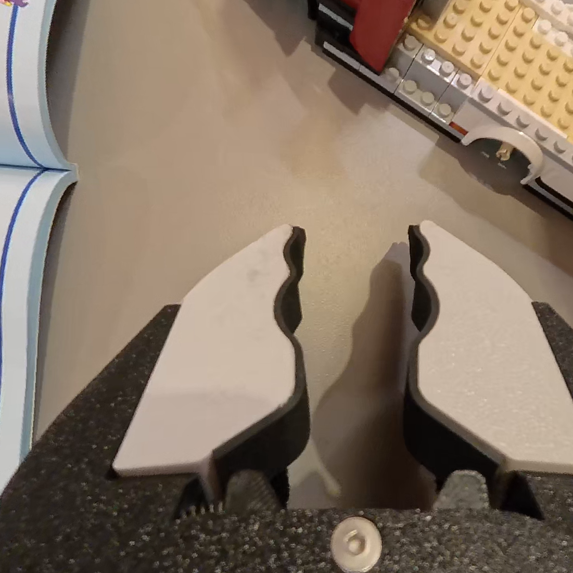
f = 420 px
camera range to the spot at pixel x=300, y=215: 15.0 centimeters
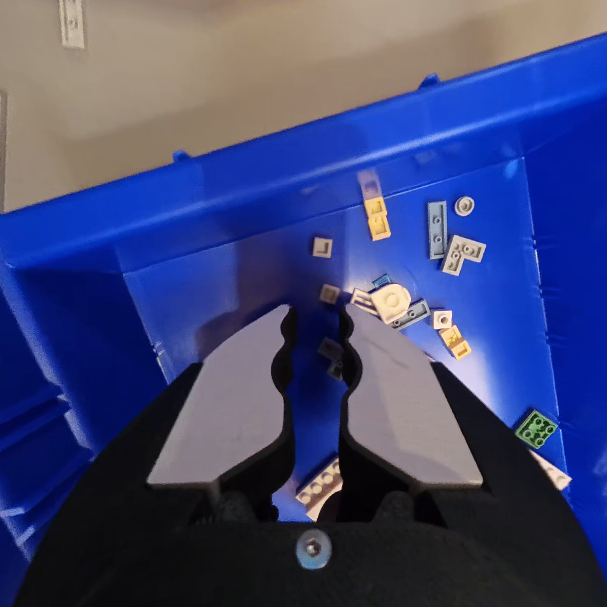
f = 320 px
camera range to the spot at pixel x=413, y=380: 8.5 centimeters
